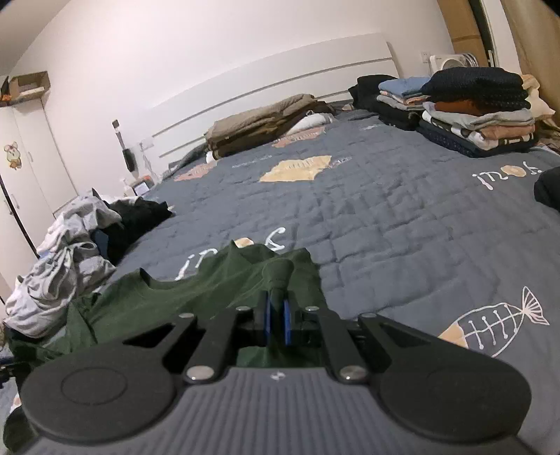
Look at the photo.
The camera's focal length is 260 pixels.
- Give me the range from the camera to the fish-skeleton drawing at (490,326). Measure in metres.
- 0.16 meters.
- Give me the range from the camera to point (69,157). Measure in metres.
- 1.78 meters.
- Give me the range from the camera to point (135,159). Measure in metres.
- 1.78 meters.
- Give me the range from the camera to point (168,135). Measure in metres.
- 1.61 meters.
